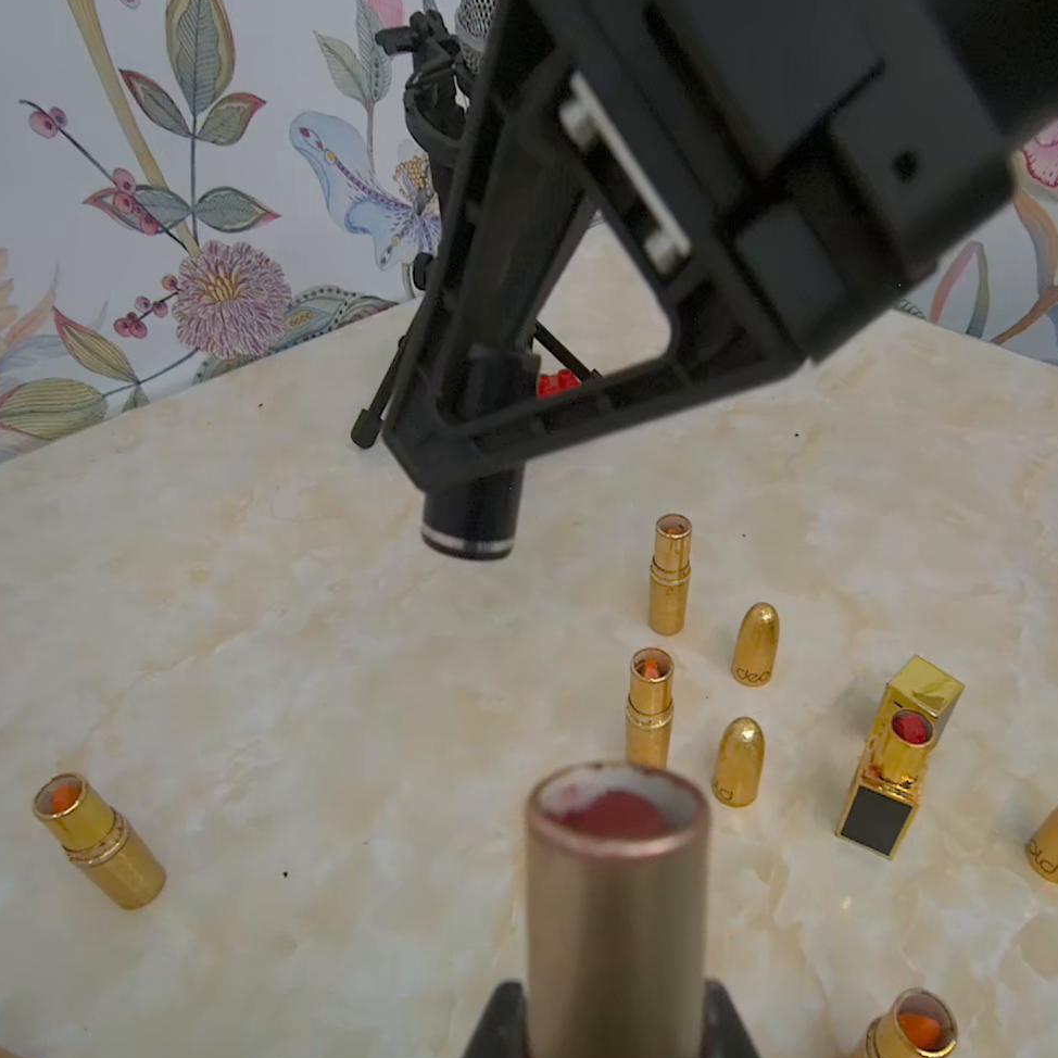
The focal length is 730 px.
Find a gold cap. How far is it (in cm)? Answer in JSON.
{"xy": [756, 649], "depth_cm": 33.2}
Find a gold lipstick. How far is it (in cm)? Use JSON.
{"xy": [97, 839], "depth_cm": 24.7}
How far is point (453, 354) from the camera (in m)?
0.138
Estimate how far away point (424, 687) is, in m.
0.344
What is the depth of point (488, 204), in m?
0.119
